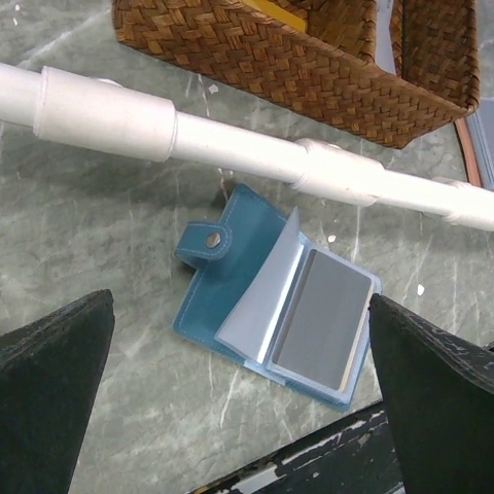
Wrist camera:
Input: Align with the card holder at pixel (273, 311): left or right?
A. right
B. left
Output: A
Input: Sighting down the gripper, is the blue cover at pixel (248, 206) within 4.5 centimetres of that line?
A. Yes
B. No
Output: B
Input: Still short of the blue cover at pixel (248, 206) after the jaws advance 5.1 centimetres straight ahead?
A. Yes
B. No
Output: A
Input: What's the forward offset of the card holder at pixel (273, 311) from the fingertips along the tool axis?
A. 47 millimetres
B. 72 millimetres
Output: B
